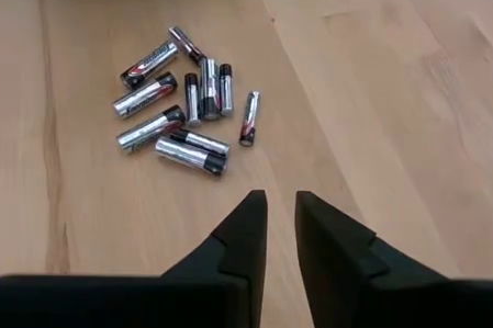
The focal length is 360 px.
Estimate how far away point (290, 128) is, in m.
0.270
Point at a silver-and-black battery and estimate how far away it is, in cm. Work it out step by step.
Position in the image: (181, 136)
Opposite edges: (172, 132), (228, 151)
Size in the image = sqrt((228 - 172)^2 + (151 - 132)^2) = 59 px
Physical size: about 4.3 cm
Distance from the camera = focal length * physical size / size in the image = 360 * 4.3 / 59 = 26.2 cm
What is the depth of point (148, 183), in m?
0.243
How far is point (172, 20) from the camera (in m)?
0.311
